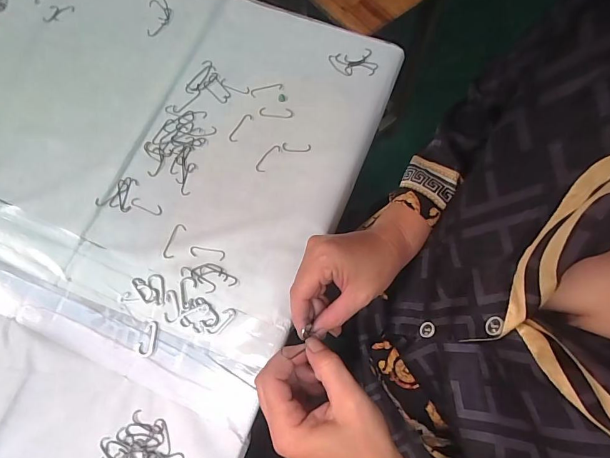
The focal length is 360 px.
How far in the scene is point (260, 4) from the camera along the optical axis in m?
0.503

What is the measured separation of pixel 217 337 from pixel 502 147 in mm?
306

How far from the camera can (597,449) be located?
0.195m

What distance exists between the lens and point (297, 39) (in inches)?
19.54

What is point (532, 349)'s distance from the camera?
0.218m

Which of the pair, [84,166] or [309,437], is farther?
[84,166]

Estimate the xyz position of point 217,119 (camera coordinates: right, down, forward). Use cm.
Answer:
(-11.1, -13.8, 45.5)

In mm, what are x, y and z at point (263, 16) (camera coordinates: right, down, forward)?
(-57, -288, 499)

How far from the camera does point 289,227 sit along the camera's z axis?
1.345 feet

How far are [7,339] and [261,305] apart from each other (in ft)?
0.886

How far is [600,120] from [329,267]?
0.592 feet

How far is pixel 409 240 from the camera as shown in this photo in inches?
12.41

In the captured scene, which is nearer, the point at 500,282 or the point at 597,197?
the point at 597,197

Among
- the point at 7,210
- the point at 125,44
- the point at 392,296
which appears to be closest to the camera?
the point at 392,296

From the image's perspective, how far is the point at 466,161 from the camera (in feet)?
1.067

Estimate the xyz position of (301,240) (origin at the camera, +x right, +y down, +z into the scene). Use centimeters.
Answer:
(-0.4, 1.3, 40.4)

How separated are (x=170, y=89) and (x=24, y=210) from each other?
0.755 feet

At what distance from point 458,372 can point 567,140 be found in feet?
0.566

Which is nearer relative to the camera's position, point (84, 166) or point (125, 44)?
point (84, 166)

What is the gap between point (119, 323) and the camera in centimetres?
37.6

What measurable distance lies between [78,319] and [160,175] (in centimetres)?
18.5

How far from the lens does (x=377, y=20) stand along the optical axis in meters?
0.732

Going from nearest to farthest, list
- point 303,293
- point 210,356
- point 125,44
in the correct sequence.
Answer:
point 303,293
point 210,356
point 125,44
